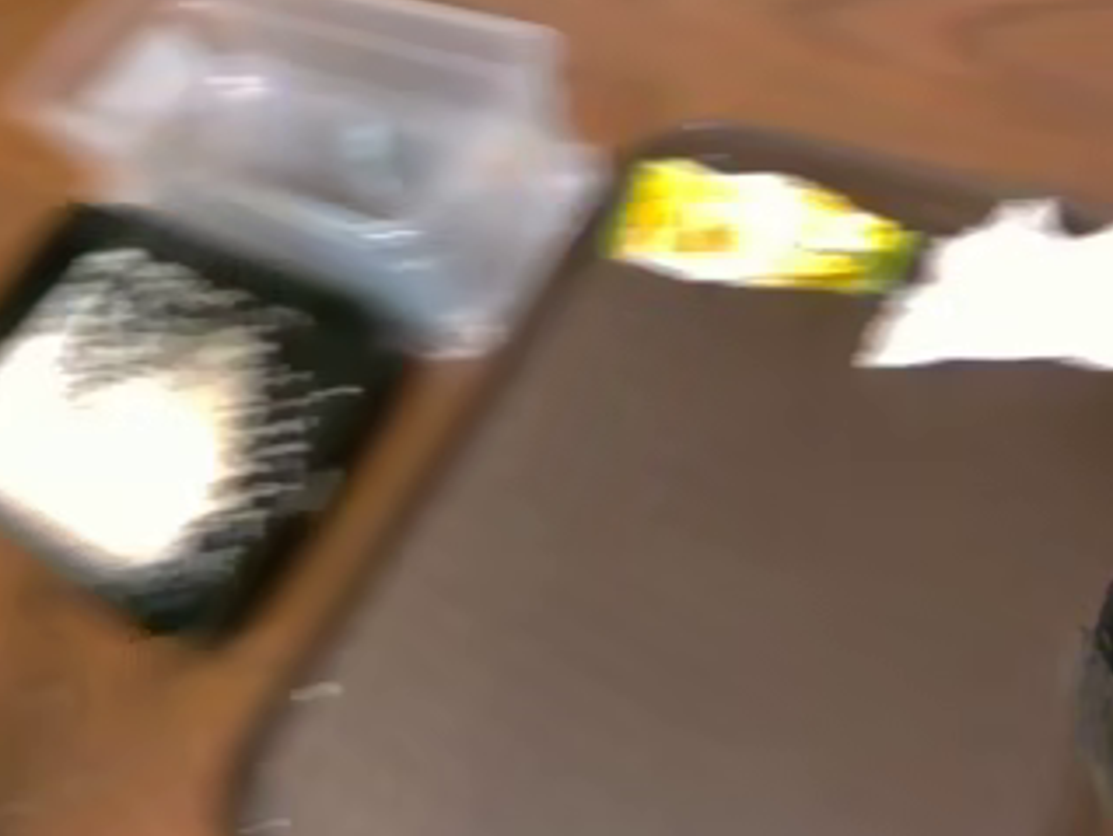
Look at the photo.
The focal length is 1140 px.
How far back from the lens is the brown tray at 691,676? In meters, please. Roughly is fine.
Close to 0.44 meters.
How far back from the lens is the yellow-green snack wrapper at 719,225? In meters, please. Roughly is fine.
Close to 0.55 meters.
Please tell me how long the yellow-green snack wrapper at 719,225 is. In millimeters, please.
Best guess, 144 millimeters.
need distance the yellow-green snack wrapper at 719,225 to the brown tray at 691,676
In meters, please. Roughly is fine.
0.21 meters
